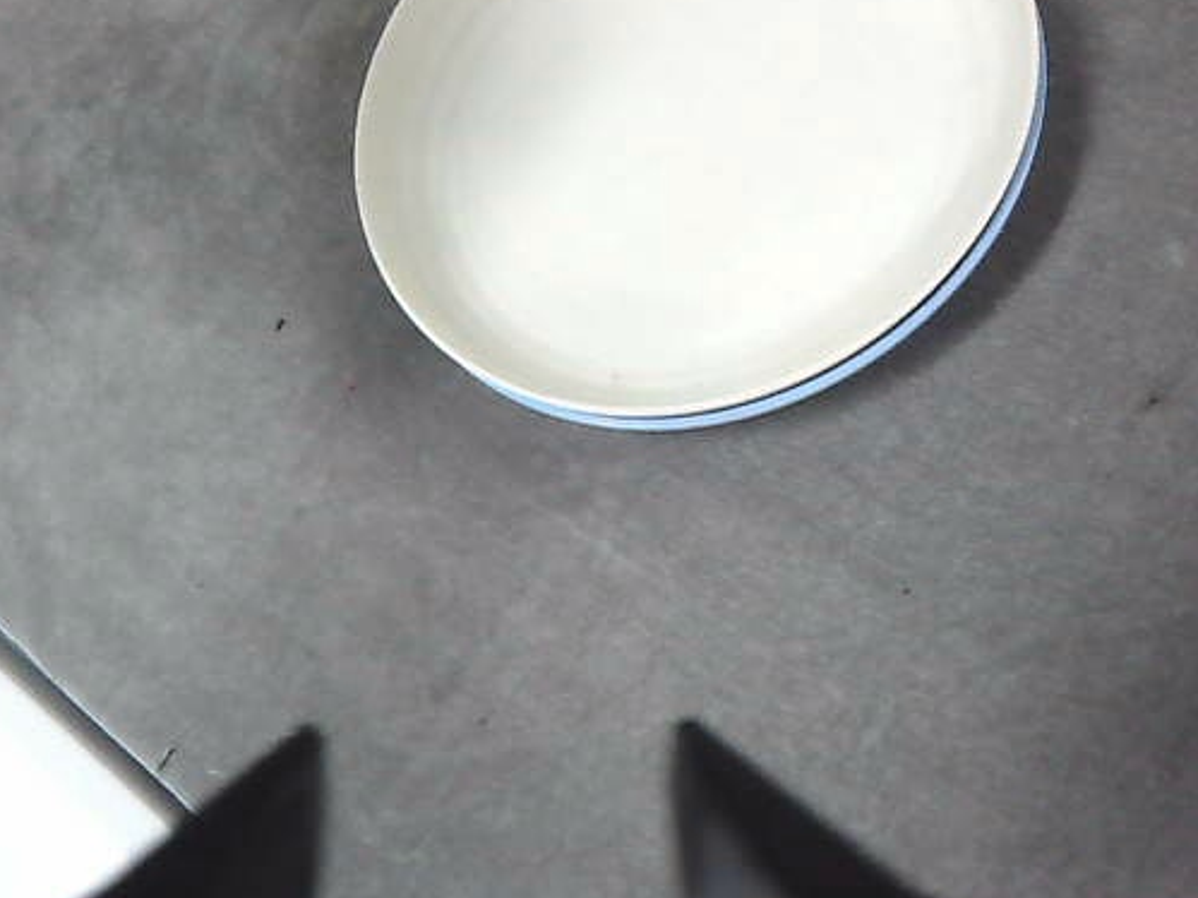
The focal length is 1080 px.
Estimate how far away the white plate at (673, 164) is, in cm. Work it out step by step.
True size: about 20.5 cm
Edges: (356, 171), (1019, 171)
Size in pixels = 1019 - 356 = 663 px
Distance from the camera = focal length * true size / size in pixels = 1080 * 20.5 / 663 = 33.4 cm
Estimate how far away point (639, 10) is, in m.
0.37
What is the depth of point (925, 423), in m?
0.30
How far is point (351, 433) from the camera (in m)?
0.37
